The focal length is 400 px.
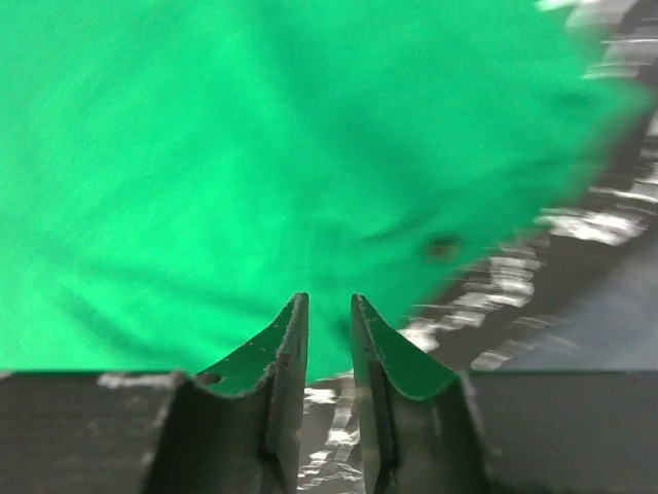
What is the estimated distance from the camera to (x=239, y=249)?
0.229m

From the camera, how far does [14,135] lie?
205mm

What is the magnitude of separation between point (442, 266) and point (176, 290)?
158 mm

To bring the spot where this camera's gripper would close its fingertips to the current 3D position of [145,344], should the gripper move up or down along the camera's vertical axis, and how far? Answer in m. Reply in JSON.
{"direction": "down", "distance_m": 0.036}

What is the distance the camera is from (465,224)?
0.236 m

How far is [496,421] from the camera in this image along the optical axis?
0.109 ft

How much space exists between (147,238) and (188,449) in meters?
0.202

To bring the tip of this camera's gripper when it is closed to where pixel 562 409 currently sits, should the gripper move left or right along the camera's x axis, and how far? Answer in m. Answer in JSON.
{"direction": "right", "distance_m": 0.020}

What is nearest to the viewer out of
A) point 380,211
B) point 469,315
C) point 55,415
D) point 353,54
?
point 55,415

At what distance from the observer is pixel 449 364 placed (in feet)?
0.858

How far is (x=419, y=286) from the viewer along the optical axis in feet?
0.805

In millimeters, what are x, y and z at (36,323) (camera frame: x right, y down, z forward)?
(-172, 42, 231)

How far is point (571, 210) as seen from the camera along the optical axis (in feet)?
0.790

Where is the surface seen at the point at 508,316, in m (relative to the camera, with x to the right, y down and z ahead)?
(0.112, 0.042, 0.256)

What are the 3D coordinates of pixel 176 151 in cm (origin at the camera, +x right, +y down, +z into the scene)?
(-8.3, -5.3, 21.3)

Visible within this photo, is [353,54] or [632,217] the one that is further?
[632,217]

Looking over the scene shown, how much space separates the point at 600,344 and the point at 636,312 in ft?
0.101

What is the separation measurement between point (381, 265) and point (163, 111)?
0.475 ft

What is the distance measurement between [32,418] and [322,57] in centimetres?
20.8

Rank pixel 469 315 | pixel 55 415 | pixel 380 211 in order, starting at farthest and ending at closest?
1. pixel 469 315
2. pixel 380 211
3. pixel 55 415

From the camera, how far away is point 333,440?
0.269 meters

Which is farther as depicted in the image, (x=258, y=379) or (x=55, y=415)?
(x=258, y=379)

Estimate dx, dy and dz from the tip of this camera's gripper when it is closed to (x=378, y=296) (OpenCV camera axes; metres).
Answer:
(0.029, 0.008, 0.095)

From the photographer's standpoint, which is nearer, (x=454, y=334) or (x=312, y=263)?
(x=312, y=263)

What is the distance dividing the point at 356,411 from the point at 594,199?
199 millimetres

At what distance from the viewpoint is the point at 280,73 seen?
20.6 cm

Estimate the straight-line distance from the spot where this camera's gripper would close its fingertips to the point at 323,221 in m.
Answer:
0.088
